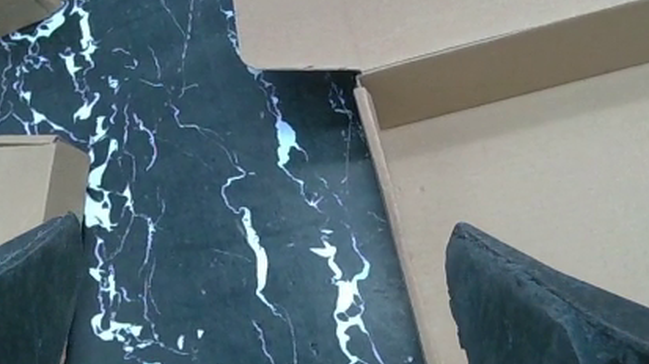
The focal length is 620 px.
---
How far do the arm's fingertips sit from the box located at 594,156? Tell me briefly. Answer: 241 millimetres, roughly.
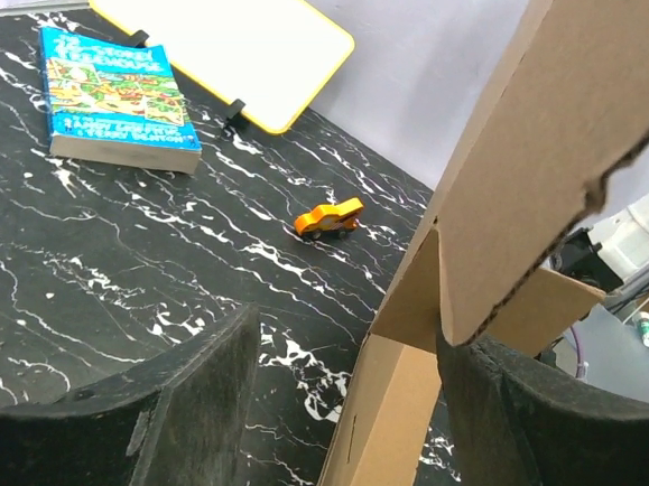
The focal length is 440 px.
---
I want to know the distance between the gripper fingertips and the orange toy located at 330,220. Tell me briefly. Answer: Roughly 355 millimetres.
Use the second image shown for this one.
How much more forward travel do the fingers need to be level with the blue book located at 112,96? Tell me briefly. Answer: 335 millimetres ahead.
